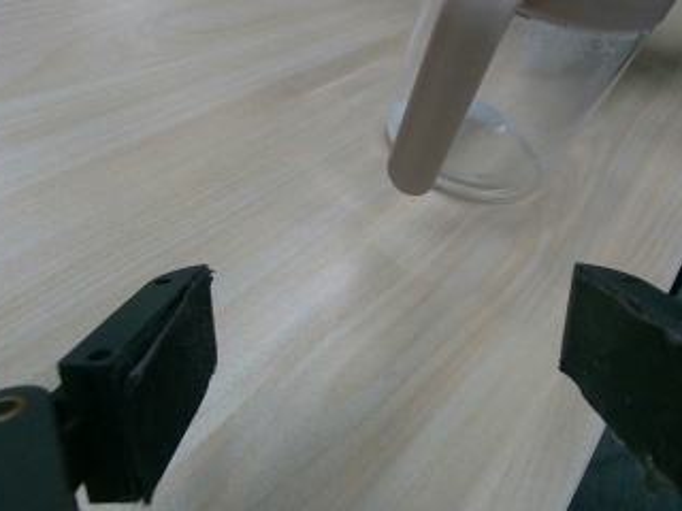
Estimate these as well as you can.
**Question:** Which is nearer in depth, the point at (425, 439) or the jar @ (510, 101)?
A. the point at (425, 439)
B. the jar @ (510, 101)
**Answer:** A.

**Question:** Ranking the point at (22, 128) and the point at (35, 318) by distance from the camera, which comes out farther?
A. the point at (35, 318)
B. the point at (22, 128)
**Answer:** B.

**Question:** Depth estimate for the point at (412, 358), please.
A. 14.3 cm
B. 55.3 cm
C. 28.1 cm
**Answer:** A.

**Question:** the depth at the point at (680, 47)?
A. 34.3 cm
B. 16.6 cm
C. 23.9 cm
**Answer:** A.

